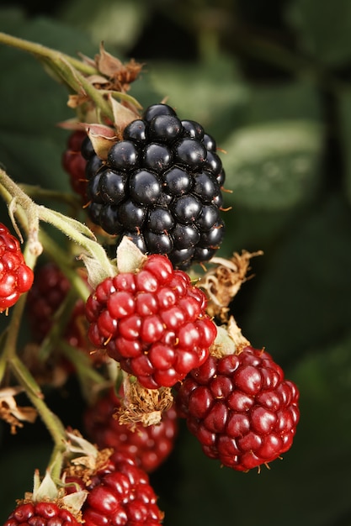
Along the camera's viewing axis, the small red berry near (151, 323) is 15.5cm out.
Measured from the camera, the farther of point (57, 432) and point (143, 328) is point (57, 432).
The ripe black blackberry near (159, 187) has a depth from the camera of 16.5cm.
